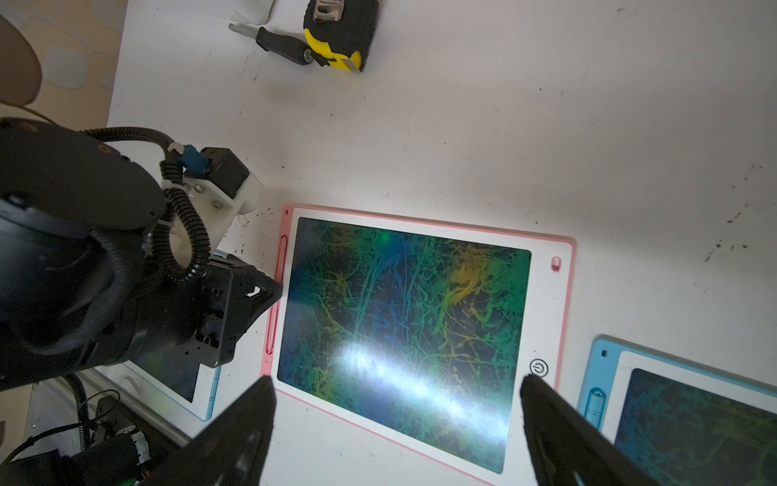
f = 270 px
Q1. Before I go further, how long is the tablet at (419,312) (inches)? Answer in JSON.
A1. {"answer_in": 11.0}

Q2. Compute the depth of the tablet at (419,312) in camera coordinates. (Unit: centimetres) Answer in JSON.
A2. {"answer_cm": 24.5}

